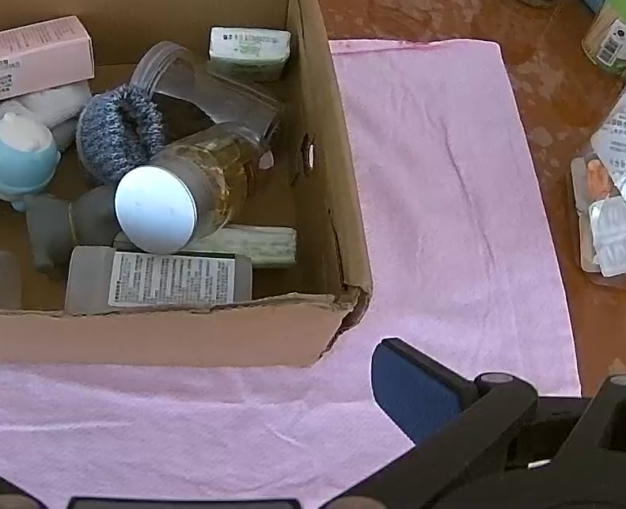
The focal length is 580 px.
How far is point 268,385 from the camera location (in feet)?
0.999

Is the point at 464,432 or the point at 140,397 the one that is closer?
the point at 464,432

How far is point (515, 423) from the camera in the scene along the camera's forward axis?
8.4 cm

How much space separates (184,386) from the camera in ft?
0.975

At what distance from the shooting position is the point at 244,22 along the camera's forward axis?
0.357 m

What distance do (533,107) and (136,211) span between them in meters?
0.320

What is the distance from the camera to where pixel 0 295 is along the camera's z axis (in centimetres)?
26.0

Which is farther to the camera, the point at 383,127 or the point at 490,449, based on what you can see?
the point at 383,127

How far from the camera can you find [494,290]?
0.347 m

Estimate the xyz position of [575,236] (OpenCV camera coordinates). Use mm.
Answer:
(181, -9, 375)

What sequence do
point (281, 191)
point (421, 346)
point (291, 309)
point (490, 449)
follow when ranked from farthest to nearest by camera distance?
point (281, 191) → point (421, 346) → point (291, 309) → point (490, 449)

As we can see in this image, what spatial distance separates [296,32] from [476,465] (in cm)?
30.0

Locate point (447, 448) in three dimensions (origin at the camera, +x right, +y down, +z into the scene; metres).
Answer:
(0.019, 0.026, 0.076)

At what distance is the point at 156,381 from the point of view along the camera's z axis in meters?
0.296

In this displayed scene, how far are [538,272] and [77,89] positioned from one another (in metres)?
0.310

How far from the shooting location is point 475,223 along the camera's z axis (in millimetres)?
365

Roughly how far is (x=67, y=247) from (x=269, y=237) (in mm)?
104

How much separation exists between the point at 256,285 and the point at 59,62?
0.175 m

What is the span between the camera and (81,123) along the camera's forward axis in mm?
305

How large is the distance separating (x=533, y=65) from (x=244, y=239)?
0.307m

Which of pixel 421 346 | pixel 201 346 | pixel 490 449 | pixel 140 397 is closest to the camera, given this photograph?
pixel 490 449

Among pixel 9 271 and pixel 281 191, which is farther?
pixel 281 191

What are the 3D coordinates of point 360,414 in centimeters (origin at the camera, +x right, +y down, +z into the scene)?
(2.7, 8.4, 30.6)
